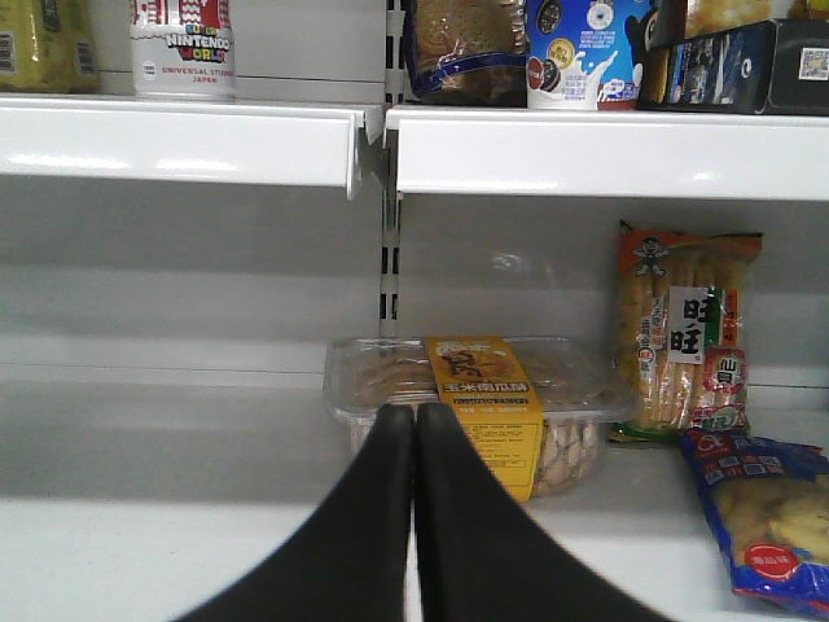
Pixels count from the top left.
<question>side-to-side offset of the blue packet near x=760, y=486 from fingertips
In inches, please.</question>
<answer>9.9 in right</answer>
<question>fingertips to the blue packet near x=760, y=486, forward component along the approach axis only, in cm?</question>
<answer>roughly 27.9 cm</answer>
